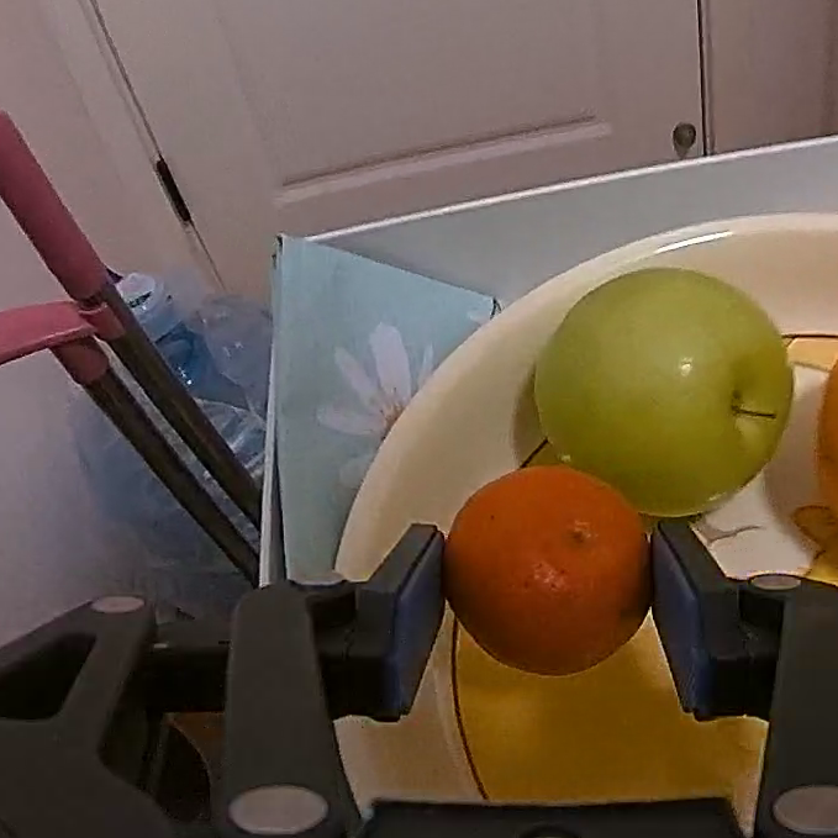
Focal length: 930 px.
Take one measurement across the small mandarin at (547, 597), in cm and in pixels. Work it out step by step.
Real span ≈ 3.5 cm
Opposite edges: (547, 465), (547, 676)
Apparent span = 676 - 465 = 211 px
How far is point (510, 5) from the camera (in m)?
1.114
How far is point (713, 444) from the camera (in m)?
0.185
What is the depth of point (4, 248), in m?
0.853
